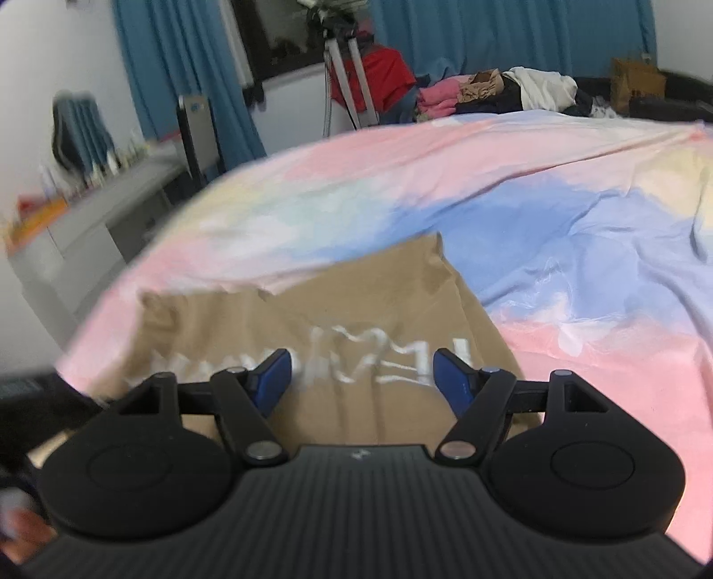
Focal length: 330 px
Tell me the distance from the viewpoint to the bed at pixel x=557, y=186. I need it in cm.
Estimated at 34.2 cm.

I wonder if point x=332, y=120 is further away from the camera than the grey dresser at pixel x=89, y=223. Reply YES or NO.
YES.

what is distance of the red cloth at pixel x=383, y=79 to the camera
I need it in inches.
Close to 45.3 in.

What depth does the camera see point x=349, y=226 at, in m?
About 0.374 m.

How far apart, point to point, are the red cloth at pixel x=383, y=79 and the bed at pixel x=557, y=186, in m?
roughly 1.066 m

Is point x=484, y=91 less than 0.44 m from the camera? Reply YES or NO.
NO.

